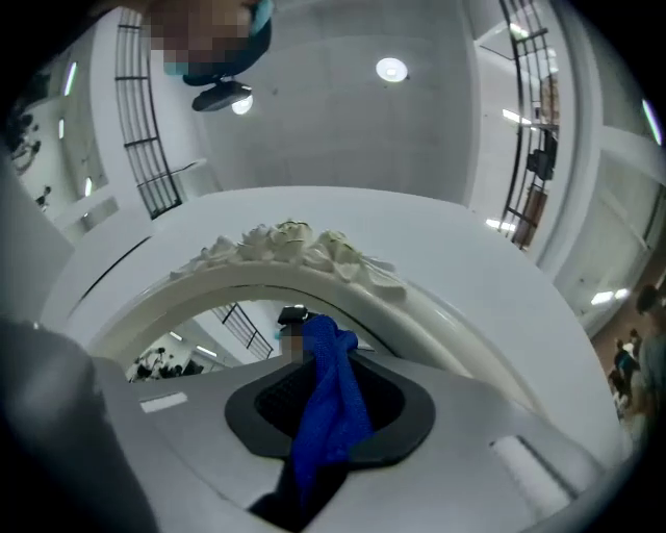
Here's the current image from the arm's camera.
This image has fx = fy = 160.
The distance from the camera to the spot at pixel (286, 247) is eighteen centimetres.
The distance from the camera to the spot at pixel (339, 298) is fifteen centimetres.
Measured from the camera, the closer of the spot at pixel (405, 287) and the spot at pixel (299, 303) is the spot at pixel (405, 287).
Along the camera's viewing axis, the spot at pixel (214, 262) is eighteen centimetres out.
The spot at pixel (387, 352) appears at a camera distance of twelve centimetres.
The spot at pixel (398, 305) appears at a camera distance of eleven centimetres.
